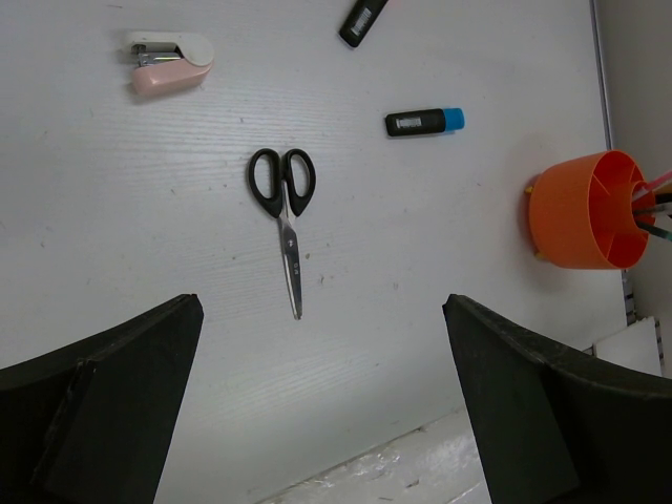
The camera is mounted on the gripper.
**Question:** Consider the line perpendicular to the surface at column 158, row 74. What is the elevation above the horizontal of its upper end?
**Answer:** About 83 degrees

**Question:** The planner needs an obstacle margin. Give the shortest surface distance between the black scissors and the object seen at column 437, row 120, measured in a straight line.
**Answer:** About 4.2 in

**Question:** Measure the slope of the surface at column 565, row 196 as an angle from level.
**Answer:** About 86 degrees

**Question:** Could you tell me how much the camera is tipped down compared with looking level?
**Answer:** About 60 degrees

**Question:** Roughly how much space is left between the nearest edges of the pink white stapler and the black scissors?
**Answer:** About 2.8 in

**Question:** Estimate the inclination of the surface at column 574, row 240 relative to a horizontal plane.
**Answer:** About 87 degrees

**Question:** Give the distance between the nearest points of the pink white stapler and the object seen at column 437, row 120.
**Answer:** About 7.2 in

